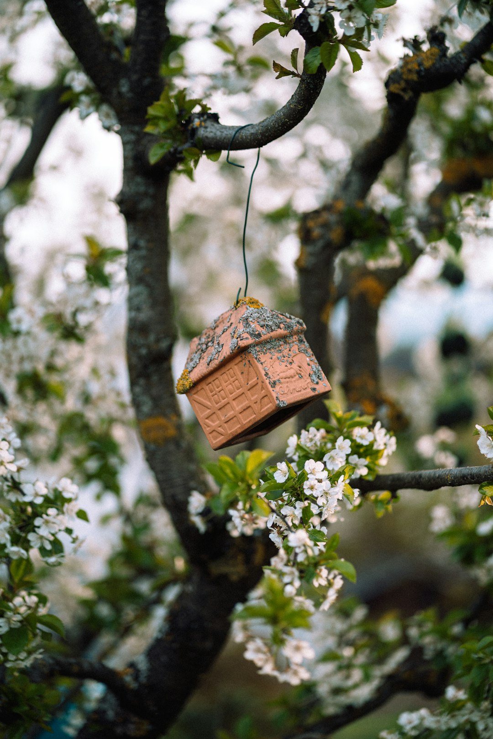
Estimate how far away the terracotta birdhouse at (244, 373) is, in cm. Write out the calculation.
Edges: (179, 393), (299, 319)
True size: about 12.0 cm
Apparent size = sqrt((299 - 179)^2 + (393 - 319)^2) = 141 px
Focal length: about 1640 px
Depth = focal length * true size / apparent size = 1640 * 12.0 / 141 = 139.6 cm
